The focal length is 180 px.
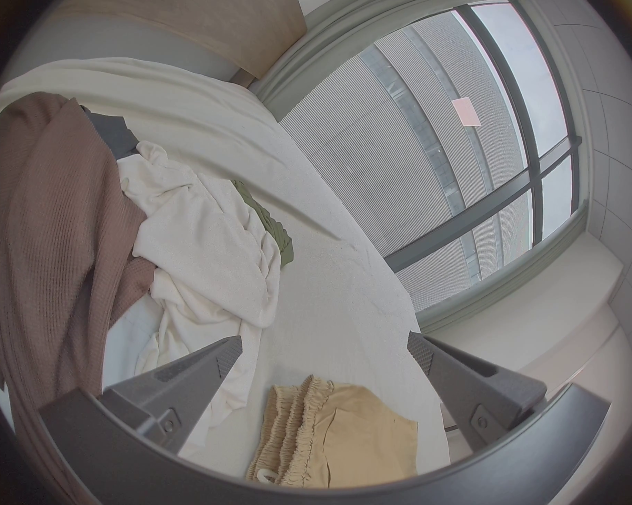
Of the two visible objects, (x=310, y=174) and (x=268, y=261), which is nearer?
(x=268, y=261)

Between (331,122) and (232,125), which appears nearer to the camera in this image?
(232,125)

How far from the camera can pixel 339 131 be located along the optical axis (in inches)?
41.19

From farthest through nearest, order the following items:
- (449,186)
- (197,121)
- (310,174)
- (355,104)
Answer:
1. (449,186)
2. (355,104)
3. (310,174)
4. (197,121)

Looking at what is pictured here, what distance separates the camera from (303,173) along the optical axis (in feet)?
2.259

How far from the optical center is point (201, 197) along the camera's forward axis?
0.186 meters

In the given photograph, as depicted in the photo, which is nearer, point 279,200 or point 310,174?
point 279,200

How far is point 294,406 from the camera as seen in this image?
0.149 meters

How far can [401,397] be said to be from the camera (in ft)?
1.309

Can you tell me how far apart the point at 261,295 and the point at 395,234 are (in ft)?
4.651

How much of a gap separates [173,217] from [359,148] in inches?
48.87

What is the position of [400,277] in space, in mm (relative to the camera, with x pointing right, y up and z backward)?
(744, -221, -1480)

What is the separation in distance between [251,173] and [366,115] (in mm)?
1053

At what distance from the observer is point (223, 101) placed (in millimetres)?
427

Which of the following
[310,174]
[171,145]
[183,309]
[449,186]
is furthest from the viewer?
[449,186]

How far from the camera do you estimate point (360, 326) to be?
0.428 meters

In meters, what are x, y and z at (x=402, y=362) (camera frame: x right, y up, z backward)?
(0.306, -0.397, -0.536)

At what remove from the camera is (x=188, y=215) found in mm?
160

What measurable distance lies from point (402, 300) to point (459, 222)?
78.1cm

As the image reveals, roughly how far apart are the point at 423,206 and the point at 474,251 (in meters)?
0.723

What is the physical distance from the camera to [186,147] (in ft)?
0.755

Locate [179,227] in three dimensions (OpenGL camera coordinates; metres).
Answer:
(-0.132, 0.024, -0.145)
